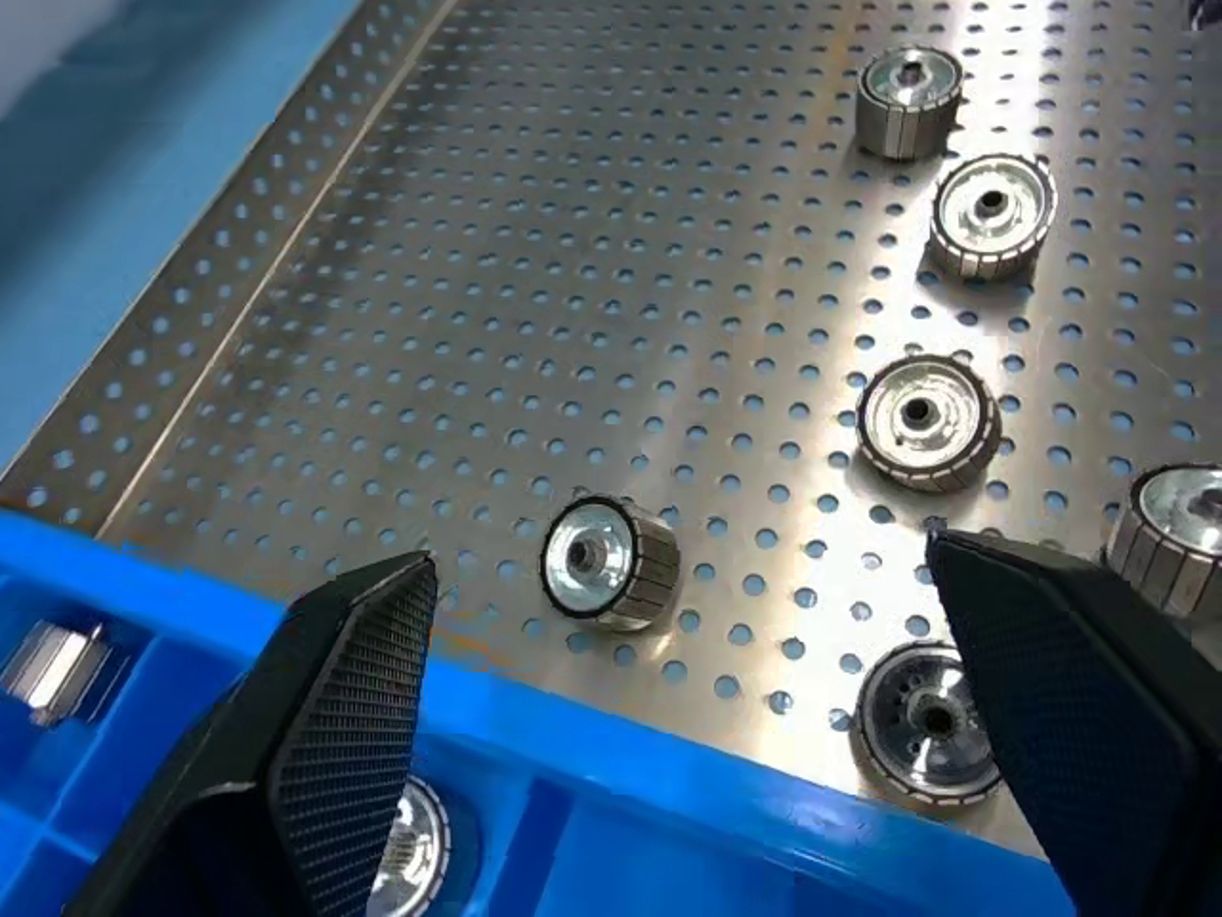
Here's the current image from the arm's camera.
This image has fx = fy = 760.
Query: Looking at the metal roller at (x=909, y=90), how wide is it? (in mm)
Result: Something like 37 mm.
